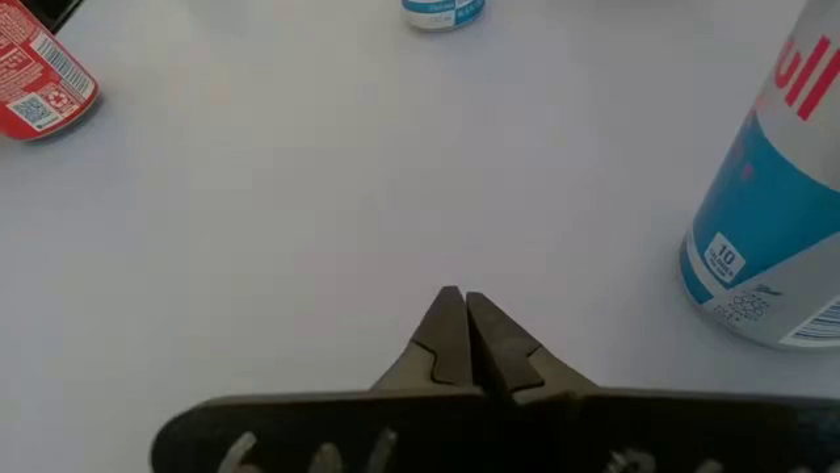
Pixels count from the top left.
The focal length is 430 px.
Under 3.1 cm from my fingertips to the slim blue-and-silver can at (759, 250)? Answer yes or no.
no

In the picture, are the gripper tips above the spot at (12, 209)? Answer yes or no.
No.

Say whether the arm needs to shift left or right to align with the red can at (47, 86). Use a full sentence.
Relative to my fingers, the red can at (47, 86) is on my left.

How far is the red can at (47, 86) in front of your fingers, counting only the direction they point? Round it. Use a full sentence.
Moving straight along its axis, the tool tip reaches the level of the red can at (47, 86) after 0.18 m.

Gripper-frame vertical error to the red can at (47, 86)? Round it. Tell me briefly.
The gripper should go 0.05 m up.

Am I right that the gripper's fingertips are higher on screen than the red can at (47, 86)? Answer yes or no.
No.

